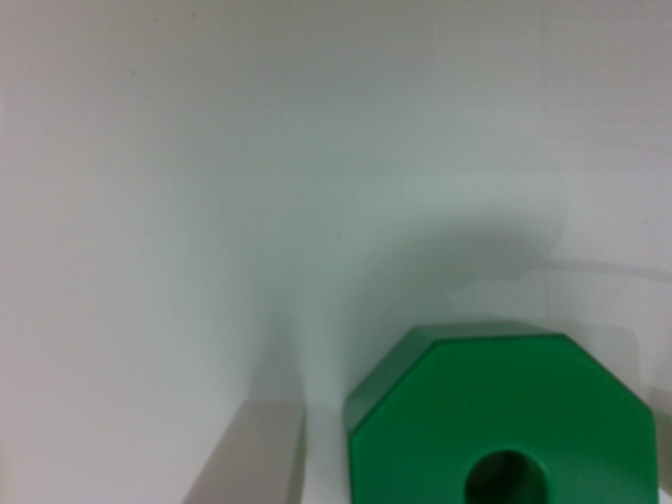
(1) Depth estimate for the spot at [467, 139], please. Give it in cm.
Solution: 15.2 centimetres
(2) Could you tell me how far apart the spot at [645, 431] and the spot at [103, 192] really are (cm)?
Solution: 12.5 centimetres
(3) Range to the spot at [652, 284] (cm)?
Solution: 15.2 centimetres
